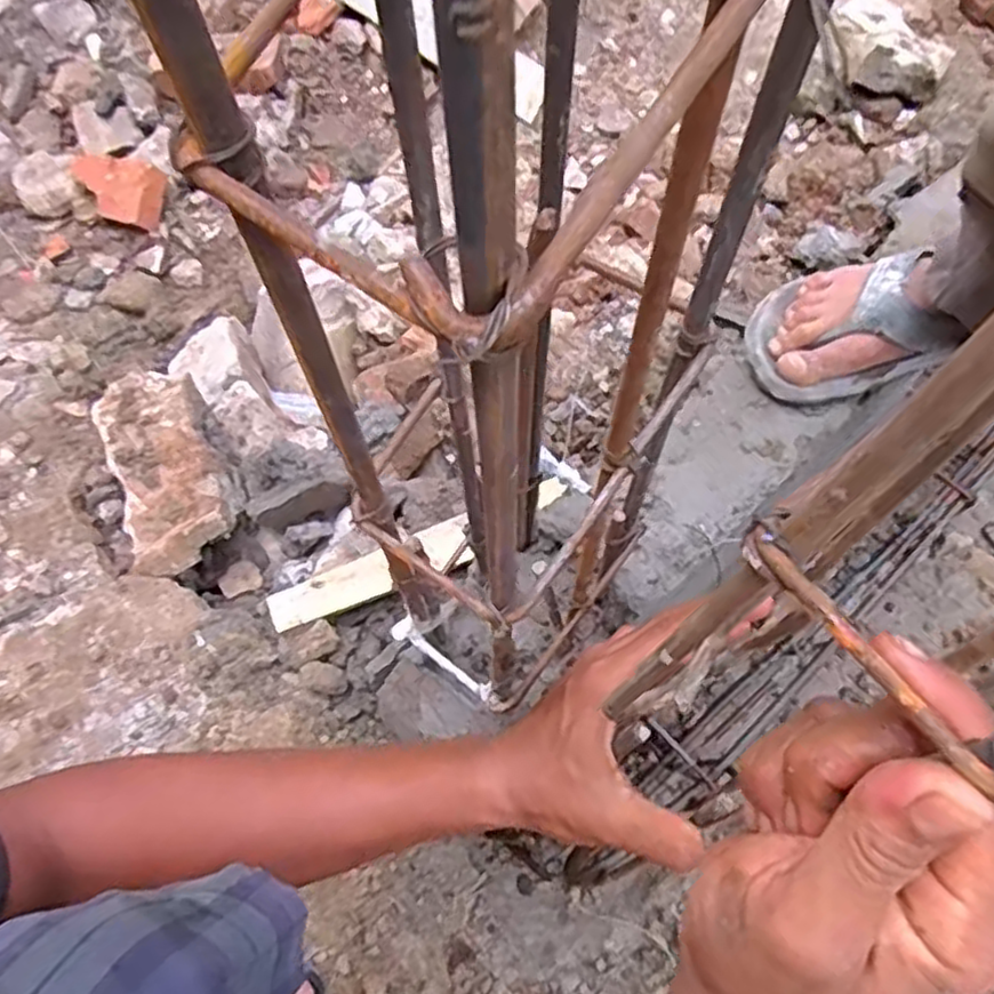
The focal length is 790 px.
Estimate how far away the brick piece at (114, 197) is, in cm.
101.7
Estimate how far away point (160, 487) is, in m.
0.790
